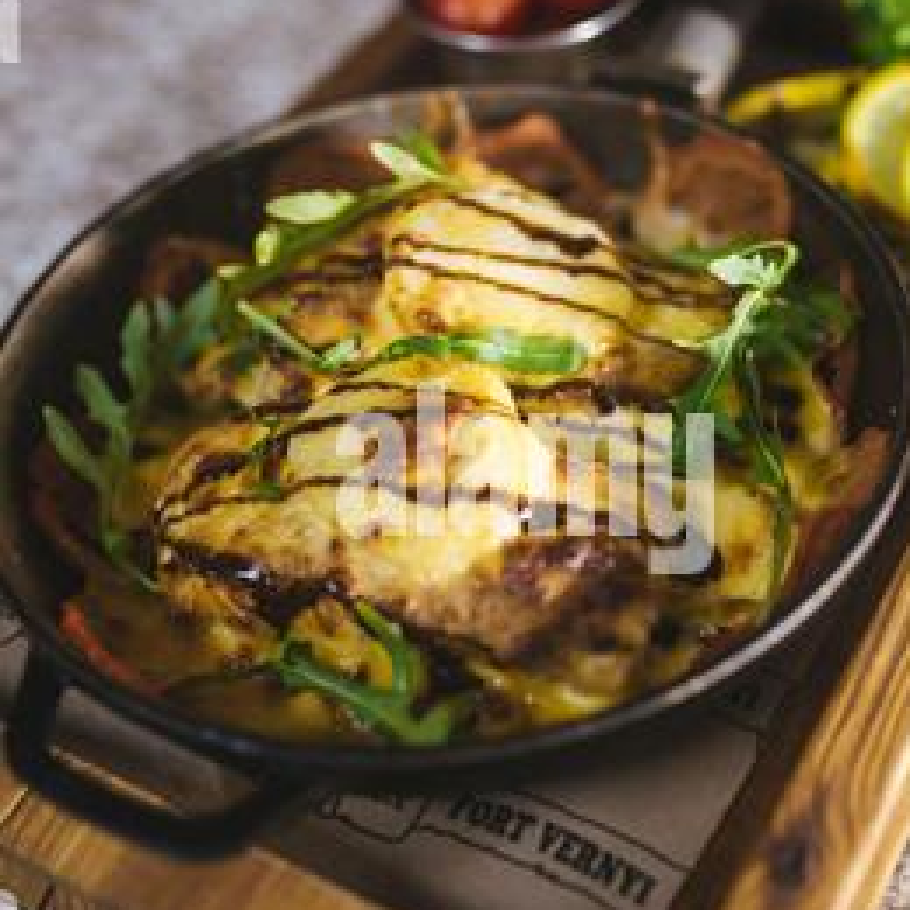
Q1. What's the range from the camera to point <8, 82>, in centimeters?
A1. 71.9

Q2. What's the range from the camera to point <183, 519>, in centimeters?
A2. 49.9

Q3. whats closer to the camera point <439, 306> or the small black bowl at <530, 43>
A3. point <439, 306>

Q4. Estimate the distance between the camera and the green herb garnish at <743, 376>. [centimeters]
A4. 51.5

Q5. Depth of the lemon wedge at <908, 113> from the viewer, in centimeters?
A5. 58.3

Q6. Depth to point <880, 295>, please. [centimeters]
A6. 52.2

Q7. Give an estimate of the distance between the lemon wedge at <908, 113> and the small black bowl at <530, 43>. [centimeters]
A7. 10.6

